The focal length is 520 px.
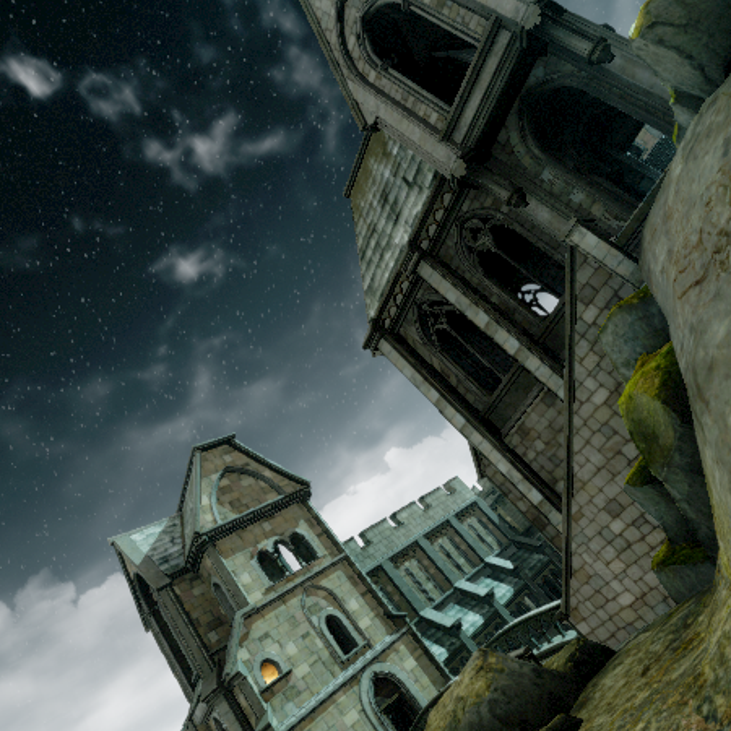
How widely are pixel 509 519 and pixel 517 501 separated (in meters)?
25.0

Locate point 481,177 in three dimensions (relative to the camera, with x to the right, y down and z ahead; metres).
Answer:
(3.32, -5.28, 14.97)

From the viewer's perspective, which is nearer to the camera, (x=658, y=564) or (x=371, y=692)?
(x=658, y=564)

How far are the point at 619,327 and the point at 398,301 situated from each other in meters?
9.76

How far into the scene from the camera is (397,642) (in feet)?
75.2

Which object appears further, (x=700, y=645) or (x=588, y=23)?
(x=588, y=23)

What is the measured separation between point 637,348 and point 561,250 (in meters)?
5.78

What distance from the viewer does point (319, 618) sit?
22.8 meters

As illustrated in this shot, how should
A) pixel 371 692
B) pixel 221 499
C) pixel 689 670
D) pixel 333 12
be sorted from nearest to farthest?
pixel 689 670 → pixel 333 12 → pixel 371 692 → pixel 221 499

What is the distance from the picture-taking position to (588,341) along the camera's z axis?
471 inches

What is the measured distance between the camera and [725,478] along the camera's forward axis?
18.1ft

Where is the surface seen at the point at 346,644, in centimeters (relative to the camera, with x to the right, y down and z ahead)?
(-100, 1536, 2781)

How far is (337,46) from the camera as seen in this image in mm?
17405

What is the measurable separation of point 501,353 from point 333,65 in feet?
40.0

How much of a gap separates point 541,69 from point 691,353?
426 inches

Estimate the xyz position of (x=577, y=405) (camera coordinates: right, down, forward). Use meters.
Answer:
(5.15, 0.99, 12.41)

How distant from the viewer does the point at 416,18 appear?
20883 millimetres

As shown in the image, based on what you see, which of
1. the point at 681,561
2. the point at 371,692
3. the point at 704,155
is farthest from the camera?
the point at 371,692

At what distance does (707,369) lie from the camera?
6.17 meters

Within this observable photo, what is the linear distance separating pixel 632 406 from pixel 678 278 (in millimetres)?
2030

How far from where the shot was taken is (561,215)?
46.7ft

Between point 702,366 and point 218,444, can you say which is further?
point 218,444

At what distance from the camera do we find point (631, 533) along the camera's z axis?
39.5ft
